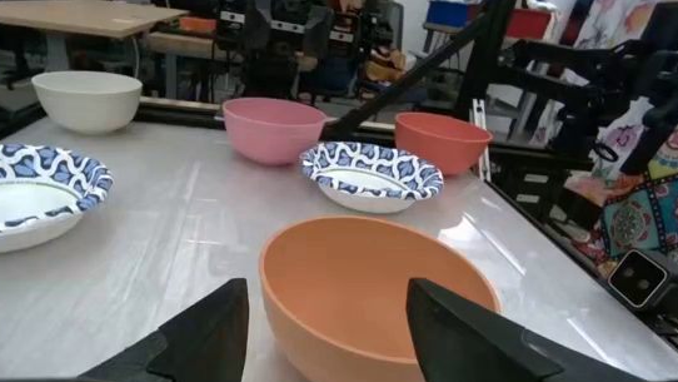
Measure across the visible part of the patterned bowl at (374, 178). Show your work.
True span ≈ 18.0 cm
Edge pixels: (302, 167), (439, 190)
Span in pixels = √((439 − 302)² + (190 − 167)²) = 139 px
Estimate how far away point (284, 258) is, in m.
0.302
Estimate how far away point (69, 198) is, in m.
0.447
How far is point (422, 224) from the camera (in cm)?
51.8
